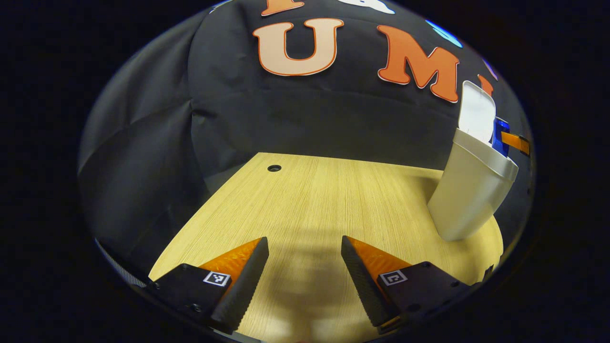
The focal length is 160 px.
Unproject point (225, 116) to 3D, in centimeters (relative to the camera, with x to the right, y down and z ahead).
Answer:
(-31.7, -26.5, 51.2)

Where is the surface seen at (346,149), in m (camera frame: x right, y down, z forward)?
(0.163, -0.114, 0.570)

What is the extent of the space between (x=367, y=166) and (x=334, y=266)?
1.463ft

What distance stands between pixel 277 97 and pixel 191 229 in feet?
1.79

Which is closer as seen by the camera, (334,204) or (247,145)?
(334,204)

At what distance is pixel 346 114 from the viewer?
1.563ft

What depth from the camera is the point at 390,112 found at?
1.422 ft

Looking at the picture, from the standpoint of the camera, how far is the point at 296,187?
17.83 inches

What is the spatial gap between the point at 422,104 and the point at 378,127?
0.22 m

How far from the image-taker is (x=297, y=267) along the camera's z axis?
0.23 meters

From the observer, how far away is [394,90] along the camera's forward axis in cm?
37.5

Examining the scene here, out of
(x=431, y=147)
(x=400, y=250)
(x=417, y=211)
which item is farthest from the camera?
(x=431, y=147)

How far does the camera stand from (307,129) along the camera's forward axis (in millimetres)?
547

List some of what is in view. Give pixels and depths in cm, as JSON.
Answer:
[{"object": "black cloth wall", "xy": [305, 119], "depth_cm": 52.0}, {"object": "pale wood-grain tabletop", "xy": [333, 200], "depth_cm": 40.3}]

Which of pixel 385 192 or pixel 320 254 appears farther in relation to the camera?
pixel 385 192

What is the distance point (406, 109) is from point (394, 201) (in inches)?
14.50

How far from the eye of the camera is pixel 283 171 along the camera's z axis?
1.744ft

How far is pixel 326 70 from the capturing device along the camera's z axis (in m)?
0.39
